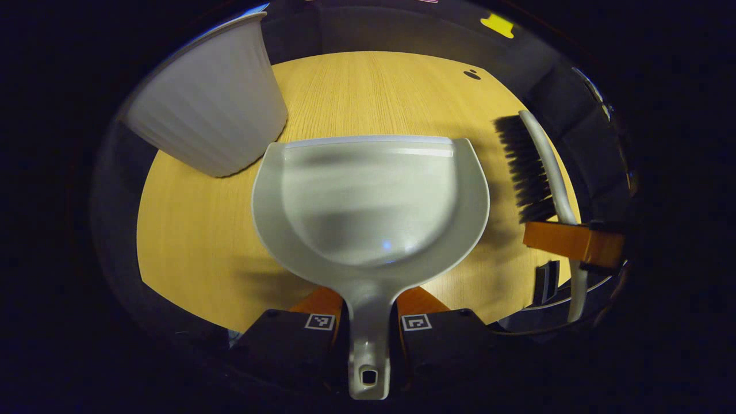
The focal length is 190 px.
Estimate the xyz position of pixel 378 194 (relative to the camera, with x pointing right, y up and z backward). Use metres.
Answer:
(0.007, 0.012, -0.133)

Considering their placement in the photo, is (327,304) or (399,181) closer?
(327,304)

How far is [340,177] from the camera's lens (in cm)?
13.4

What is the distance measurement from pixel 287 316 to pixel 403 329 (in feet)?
0.18

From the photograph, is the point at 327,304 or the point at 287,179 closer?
the point at 327,304

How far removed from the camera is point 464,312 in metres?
0.07

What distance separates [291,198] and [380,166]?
7.5 centimetres

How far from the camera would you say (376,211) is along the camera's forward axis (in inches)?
5.18

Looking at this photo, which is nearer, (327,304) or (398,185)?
(327,304)

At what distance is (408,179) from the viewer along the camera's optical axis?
0.13m

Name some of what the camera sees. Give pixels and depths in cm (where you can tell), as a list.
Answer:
- dustpan (371, 202): 13.2 cm
- white bin (210, 115)

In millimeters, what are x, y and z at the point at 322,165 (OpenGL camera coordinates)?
(-35, 38, -134)

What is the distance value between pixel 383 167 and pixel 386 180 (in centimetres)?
1.2

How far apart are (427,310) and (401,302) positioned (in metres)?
0.02

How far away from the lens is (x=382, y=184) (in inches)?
5.24

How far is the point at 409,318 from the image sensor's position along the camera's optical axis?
68 millimetres

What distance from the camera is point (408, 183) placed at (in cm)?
13.3

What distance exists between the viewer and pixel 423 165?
13.3 cm
